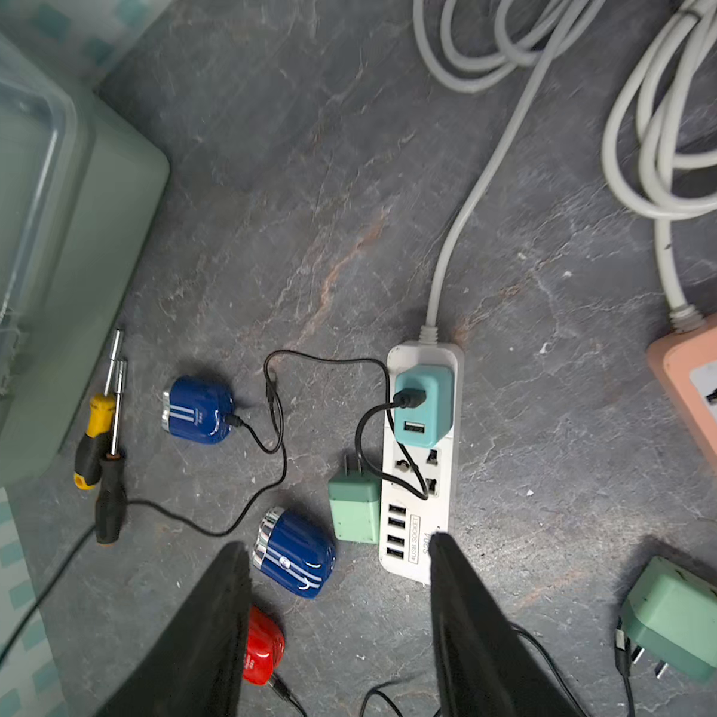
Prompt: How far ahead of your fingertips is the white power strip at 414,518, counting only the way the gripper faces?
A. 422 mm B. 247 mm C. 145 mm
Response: C.

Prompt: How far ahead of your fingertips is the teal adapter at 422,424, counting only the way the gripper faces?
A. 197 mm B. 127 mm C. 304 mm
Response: B.

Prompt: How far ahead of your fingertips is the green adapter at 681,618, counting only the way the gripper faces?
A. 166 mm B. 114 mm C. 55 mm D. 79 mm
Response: D.

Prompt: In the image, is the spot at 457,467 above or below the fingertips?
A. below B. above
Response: B.

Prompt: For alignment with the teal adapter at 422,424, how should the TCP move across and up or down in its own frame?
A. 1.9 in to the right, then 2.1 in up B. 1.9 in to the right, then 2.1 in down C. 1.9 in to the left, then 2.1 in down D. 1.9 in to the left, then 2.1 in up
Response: B.

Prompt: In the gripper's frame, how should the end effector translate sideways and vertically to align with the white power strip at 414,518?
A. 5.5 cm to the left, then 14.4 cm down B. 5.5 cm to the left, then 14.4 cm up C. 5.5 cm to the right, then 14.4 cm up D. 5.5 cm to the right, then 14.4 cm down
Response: D.

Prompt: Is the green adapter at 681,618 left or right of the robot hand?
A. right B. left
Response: A.

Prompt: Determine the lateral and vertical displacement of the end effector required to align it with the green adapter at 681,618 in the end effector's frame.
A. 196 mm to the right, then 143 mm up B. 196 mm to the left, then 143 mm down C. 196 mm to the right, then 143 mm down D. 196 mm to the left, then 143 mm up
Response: C.

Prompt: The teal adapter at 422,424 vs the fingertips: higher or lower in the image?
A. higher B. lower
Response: A.

